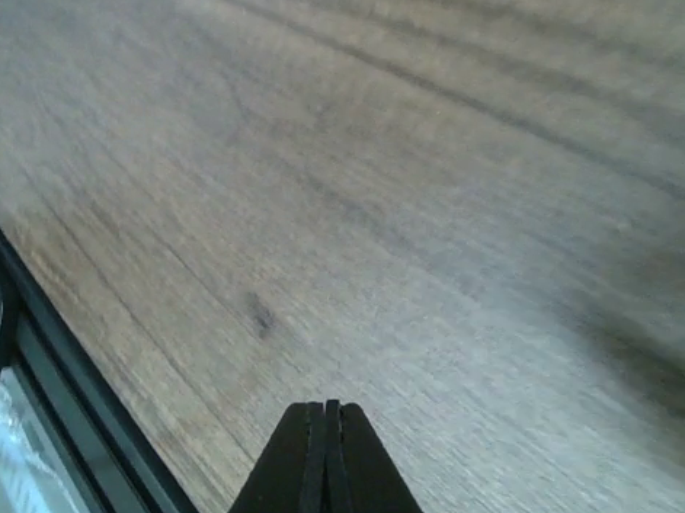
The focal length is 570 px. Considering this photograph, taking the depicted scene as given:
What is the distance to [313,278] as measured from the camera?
0.18 m

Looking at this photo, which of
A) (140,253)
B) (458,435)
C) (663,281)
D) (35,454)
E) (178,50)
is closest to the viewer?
(663,281)

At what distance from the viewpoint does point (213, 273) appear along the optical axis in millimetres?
208

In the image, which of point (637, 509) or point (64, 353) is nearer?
point (637, 509)

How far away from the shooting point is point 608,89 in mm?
120

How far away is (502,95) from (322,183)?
0.197 ft

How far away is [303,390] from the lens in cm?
18.1

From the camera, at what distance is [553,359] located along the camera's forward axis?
5.13 inches

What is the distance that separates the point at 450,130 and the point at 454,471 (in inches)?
3.42

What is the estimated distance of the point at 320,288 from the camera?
0.572 ft

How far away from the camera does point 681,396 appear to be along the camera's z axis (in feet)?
0.38

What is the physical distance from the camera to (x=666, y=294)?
0.12m

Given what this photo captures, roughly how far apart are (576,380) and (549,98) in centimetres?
6.3

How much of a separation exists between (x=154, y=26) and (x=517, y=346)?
7.44 inches

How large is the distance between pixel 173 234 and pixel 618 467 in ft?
0.56

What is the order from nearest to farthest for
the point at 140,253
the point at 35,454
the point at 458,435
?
the point at 458,435 < the point at 140,253 < the point at 35,454

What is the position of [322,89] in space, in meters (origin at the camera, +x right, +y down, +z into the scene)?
(-0.006, -0.051, 0.170)

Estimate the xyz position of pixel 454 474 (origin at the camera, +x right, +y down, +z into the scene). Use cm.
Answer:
(2.8, 5.5, 14.8)

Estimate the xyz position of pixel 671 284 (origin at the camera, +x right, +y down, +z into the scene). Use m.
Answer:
(0.065, 0.005, 0.115)

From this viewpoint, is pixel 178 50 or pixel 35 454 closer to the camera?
pixel 178 50

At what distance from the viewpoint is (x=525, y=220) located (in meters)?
0.13

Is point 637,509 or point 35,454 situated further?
point 35,454

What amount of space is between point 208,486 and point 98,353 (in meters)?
0.09
